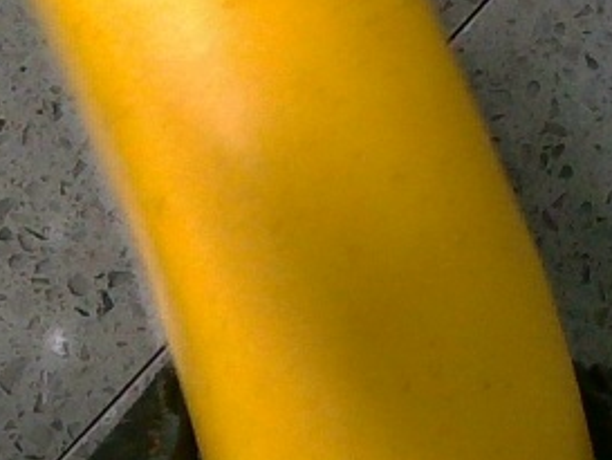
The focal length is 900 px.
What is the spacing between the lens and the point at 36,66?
0.389 feet

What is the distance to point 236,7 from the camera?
76 mm

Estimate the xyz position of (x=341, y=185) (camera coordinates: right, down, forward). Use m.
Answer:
(0.003, -0.004, 0.076)

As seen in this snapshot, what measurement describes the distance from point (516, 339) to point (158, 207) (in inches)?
1.36

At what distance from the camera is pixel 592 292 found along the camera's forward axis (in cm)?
13.3

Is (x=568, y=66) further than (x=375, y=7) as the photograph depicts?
Yes

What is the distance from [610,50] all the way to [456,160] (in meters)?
0.068

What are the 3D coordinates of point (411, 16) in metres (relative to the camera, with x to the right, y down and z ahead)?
(0.010, -0.020, 0.084)

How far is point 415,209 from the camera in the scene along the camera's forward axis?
0.078 metres

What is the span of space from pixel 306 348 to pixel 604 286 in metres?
0.073

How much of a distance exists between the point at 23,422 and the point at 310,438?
5.3cm

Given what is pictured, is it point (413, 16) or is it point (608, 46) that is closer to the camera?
point (413, 16)

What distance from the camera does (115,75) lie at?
8.0 centimetres

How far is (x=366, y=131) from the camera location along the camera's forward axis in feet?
0.254

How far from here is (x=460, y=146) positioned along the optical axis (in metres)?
0.083

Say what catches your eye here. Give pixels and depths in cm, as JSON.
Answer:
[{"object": "banana", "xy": [299, 268], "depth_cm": 7.6}]

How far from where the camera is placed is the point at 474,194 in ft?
0.271
